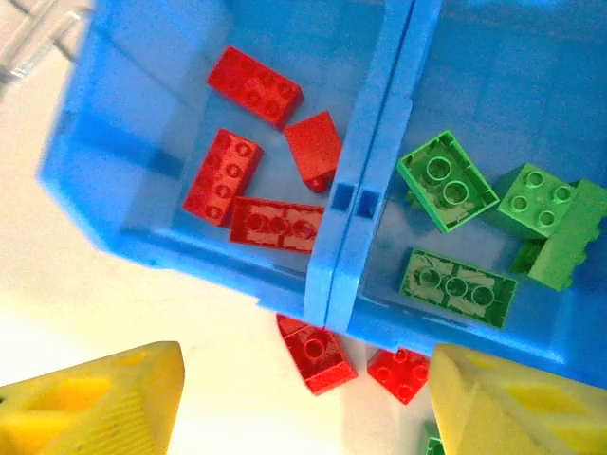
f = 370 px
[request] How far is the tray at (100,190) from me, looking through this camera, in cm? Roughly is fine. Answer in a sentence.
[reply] From where the picture was taken, the tray at (100,190) is about 21 cm away.
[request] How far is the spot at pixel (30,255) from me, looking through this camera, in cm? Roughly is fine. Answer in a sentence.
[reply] From where the picture was taken, the spot at pixel (30,255) is about 31 cm away.
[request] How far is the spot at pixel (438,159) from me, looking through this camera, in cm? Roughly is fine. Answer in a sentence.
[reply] From where the picture was taken, the spot at pixel (438,159) is about 20 cm away.
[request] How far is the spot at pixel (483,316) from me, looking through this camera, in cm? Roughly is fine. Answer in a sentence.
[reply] From where the picture was taken, the spot at pixel (483,316) is about 22 cm away.
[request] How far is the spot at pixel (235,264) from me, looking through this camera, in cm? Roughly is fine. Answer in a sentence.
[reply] From where the picture was taken, the spot at pixel (235,264) is about 23 cm away.
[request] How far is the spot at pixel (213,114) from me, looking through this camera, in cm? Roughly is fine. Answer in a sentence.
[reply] From where the picture was taken, the spot at pixel (213,114) is about 28 cm away.
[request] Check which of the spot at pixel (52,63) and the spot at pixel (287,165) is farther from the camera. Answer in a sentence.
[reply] From the camera's viewpoint, the farther of the spot at pixel (52,63) and the spot at pixel (287,165) is the spot at pixel (52,63).
